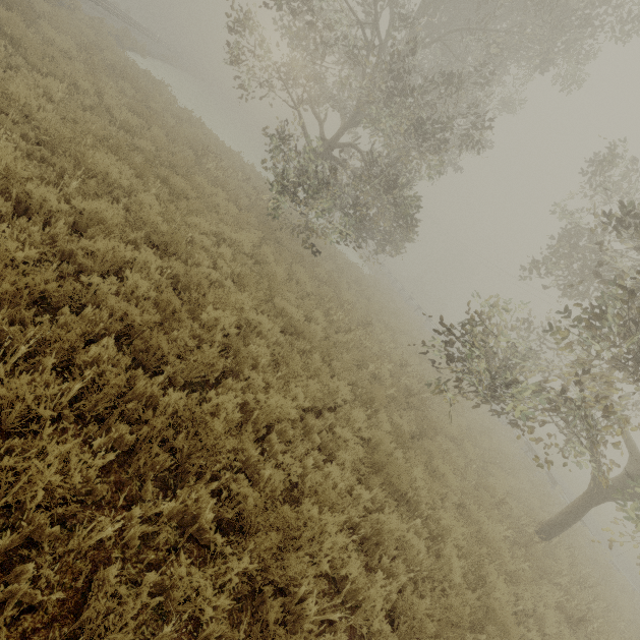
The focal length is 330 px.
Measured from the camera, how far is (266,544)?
2.93m

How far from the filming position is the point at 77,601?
225 cm

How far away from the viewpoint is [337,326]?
9712 mm

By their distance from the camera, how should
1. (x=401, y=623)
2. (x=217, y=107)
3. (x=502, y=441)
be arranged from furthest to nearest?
(x=217, y=107), (x=502, y=441), (x=401, y=623)

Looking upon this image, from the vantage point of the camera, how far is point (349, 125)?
14173mm

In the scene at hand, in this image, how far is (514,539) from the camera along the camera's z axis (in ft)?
29.0

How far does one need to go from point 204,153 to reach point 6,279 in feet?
36.8

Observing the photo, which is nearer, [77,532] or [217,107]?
[77,532]

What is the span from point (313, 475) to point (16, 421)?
9.96 ft

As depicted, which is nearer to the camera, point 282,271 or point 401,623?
point 401,623

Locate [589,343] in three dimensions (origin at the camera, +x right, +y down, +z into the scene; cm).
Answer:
(460, 40, 556)

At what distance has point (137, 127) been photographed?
9887mm

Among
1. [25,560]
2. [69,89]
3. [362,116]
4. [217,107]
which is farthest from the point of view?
[217,107]

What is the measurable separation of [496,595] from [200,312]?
656 centimetres

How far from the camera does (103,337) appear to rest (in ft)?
12.7

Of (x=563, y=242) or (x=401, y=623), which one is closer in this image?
(x=401, y=623)

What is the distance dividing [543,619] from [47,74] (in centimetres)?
1590

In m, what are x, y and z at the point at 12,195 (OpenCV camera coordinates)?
(-3.87, -1.56, 4.09)

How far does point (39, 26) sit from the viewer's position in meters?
9.54

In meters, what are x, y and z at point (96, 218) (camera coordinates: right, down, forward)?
(-3.43, -1.56, 4.98)

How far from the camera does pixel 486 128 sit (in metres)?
10.3
